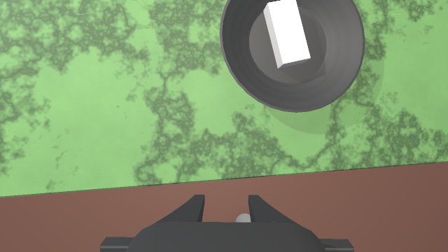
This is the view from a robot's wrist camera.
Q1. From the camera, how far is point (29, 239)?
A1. The camera is separated from point (29, 239) by 105.9 centimeters.

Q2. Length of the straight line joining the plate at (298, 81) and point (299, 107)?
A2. distance from the plate at (298, 81) to point (299, 107) is roughly 4.0 centimeters

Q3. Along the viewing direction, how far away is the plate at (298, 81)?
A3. The plate at (298, 81) is at a depth of 31.8 centimeters.

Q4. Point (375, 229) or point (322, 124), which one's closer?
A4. Between point (322, 124) and point (375, 229), the one more in the foreground is point (322, 124).

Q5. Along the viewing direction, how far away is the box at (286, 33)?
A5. Judging by eye, the box at (286, 33) is 29.7 centimeters from the camera.

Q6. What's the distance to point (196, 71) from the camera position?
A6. Seen from the camera, point (196, 71) lies at a depth of 30.7 centimeters.

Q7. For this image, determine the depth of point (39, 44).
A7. Point (39, 44) has a depth from the camera of 28.7 centimeters.

